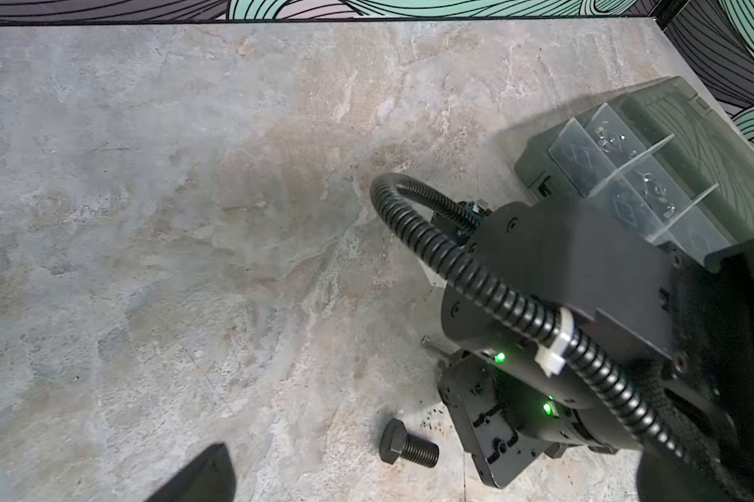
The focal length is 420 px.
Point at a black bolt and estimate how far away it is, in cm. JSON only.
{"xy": [397, 446], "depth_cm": 29.1}
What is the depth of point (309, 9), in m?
0.502
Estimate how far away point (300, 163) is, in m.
0.394
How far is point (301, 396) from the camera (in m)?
0.305
